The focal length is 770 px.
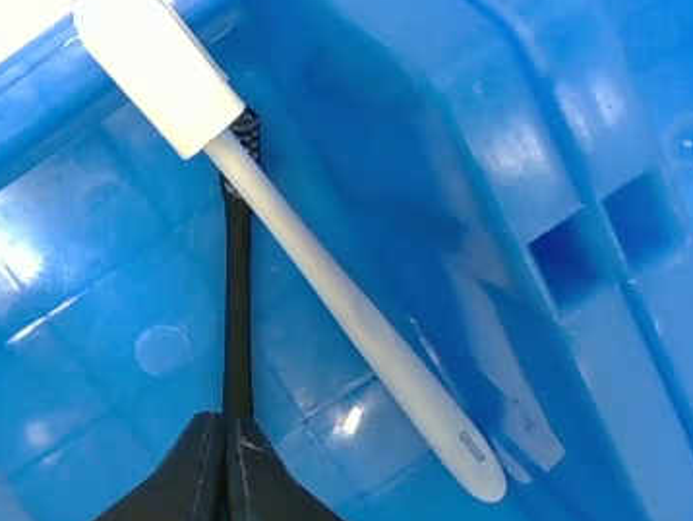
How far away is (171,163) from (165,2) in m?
0.08

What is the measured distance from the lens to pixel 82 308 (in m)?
0.20

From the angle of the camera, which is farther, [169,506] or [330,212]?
[330,212]

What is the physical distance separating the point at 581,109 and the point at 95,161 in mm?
127

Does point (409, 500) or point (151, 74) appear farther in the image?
point (409, 500)

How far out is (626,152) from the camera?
0.11 metres

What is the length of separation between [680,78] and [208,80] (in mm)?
150

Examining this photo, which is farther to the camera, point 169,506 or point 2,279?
point 2,279

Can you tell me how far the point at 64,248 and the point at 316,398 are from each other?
8.2cm

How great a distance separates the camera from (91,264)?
0.19 m

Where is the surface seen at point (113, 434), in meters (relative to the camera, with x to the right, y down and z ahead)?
(-0.066, 0.049, 0.206)

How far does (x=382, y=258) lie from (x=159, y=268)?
59 mm

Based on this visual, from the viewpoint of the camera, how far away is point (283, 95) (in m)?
0.19

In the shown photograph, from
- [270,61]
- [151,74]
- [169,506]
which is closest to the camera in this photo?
[169,506]

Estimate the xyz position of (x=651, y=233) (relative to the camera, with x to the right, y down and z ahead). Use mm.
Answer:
(41, -3, 111)

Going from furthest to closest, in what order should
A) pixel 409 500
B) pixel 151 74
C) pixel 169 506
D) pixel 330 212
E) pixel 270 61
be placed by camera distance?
pixel 409 500 → pixel 330 212 → pixel 270 61 → pixel 151 74 → pixel 169 506

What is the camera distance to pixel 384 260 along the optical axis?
0.20m

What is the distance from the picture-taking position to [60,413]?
201 millimetres

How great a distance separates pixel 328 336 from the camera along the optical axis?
0.21 m

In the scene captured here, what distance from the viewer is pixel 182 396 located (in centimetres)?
20.8

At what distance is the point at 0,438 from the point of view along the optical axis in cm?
19.7

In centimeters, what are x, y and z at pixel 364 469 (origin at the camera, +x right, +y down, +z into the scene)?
(0.6, 6.3, 22.9)

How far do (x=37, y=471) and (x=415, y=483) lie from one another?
113 mm
